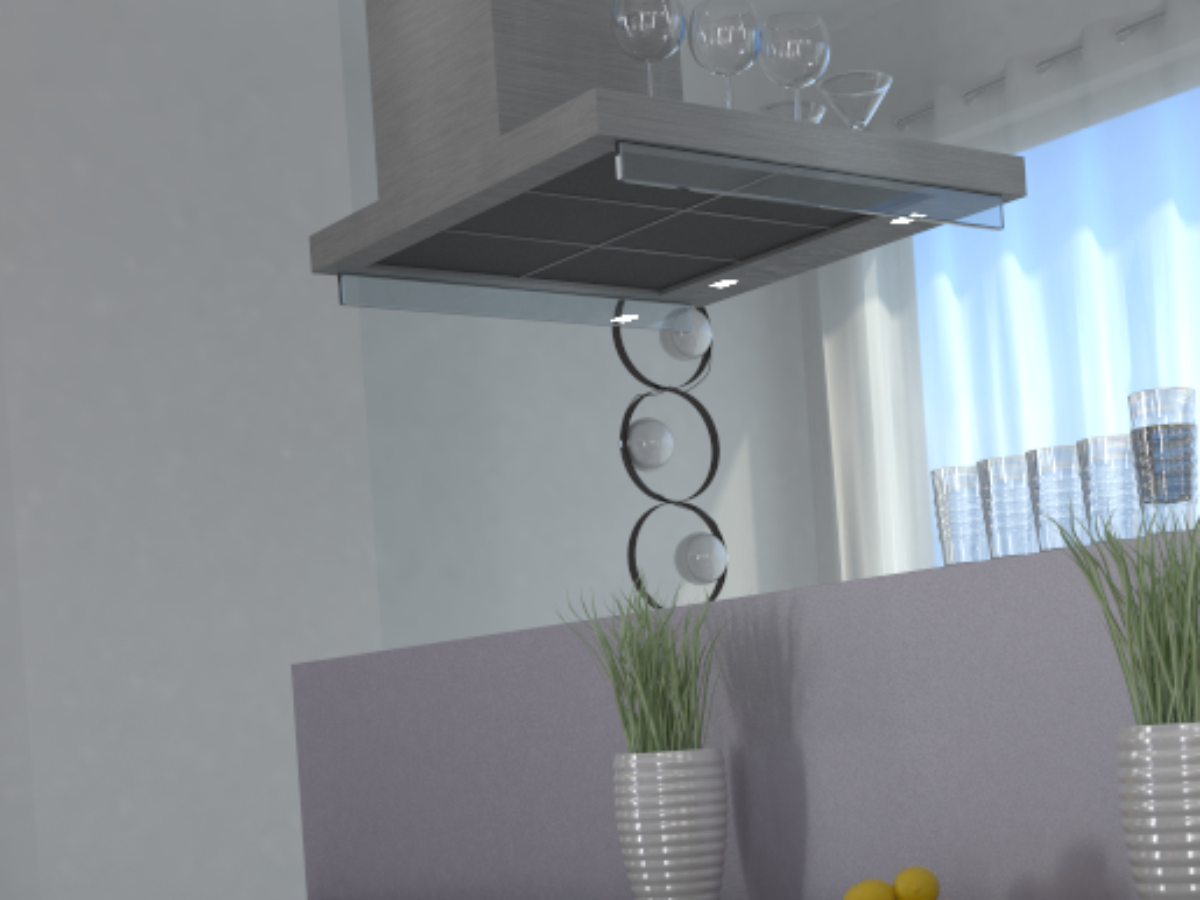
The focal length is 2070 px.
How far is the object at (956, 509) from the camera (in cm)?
251.5
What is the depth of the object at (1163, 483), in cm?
225.9
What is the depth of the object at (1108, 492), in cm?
232.3
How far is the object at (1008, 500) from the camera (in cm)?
245.1
